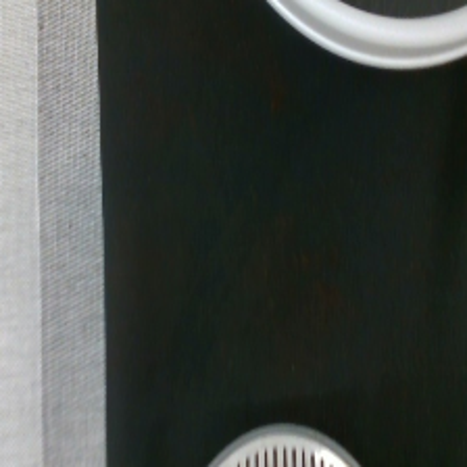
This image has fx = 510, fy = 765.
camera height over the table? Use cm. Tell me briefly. It's 34.8 cm up.
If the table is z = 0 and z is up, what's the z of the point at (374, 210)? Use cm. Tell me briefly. It's 0.0 cm up.
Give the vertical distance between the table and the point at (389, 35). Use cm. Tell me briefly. Its height is 1.9 cm.
